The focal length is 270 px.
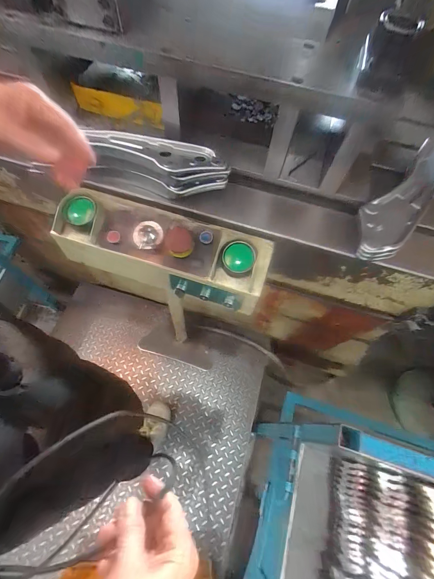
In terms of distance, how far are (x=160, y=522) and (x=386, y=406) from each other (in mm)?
1943

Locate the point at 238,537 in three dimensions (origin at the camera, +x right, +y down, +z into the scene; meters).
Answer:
(0.086, 1.003, 1.105)

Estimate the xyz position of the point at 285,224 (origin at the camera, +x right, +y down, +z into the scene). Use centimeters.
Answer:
(17.3, -16.3, 68.6)

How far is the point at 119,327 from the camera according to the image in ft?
4.244

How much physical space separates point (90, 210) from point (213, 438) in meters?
0.964

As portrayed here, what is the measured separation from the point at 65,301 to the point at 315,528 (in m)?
1.345

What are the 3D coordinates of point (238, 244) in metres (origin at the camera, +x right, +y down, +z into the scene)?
(0.045, -0.096, 0.584)

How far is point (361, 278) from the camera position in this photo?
25.78 inches

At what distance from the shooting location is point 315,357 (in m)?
1.323

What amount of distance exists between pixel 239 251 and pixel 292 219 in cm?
18.6

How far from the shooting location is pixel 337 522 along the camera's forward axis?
2.258ft

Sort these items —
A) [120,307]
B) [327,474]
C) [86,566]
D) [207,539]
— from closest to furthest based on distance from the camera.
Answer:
[327,474], [86,566], [207,539], [120,307]

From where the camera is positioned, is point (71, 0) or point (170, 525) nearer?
point (170, 525)

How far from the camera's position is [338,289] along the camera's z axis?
28.46 inches

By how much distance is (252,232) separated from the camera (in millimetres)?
628

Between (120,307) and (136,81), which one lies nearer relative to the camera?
(136,81)

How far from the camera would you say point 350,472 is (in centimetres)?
71.9

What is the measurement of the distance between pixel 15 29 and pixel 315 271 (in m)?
0.829

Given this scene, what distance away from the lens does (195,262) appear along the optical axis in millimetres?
621

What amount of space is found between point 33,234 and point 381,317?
1.262 metres

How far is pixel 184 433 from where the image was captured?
1.108 meters

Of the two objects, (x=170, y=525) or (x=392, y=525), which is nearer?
(x=170, y=525)

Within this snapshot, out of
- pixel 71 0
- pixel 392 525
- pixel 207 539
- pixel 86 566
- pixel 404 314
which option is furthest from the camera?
pixel 207 539
